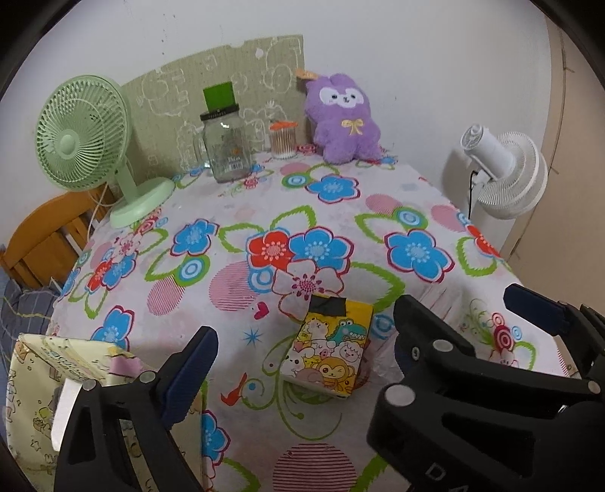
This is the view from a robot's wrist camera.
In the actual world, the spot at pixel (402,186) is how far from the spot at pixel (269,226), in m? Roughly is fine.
They're about 0.22 meters apart.
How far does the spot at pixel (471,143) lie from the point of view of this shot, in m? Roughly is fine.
It's 0.42 meters away.
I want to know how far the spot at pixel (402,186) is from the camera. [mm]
Around 339 millimeters.
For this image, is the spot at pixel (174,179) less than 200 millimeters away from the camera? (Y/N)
N
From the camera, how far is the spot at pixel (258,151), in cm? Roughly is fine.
50 centimeters.
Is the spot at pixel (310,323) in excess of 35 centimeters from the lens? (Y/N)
N
